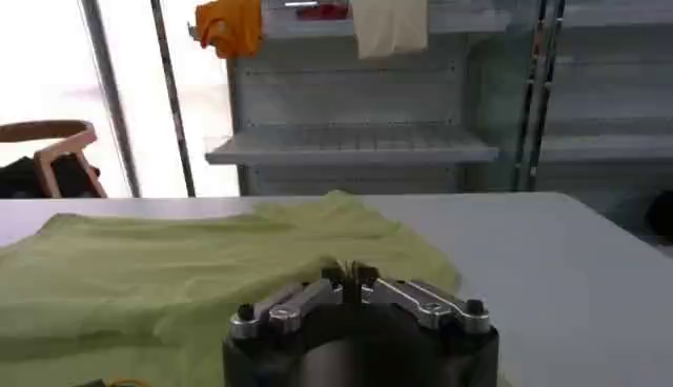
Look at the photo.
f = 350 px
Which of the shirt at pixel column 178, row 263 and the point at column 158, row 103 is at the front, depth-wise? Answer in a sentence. Of the shirt at pixel column 178, row 263 and the point at column 158, row 103, the lower depth value goes to the shirt at pixel column 178, row 263.
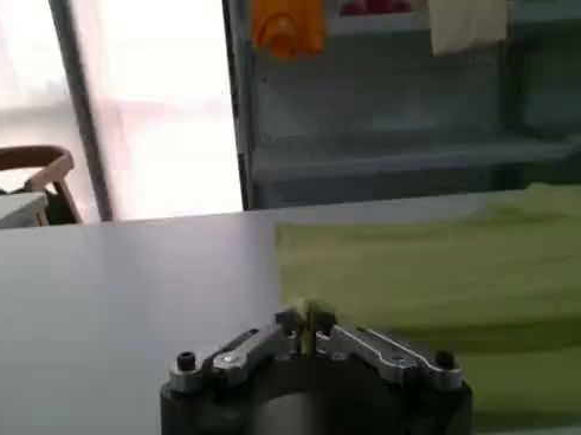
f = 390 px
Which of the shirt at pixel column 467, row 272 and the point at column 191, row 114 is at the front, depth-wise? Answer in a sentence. Of the shirt at pixel column 467, row 272 and the point at column 191, row 114, the lower depth value goes to the shirt at pixel column 467, row 272.
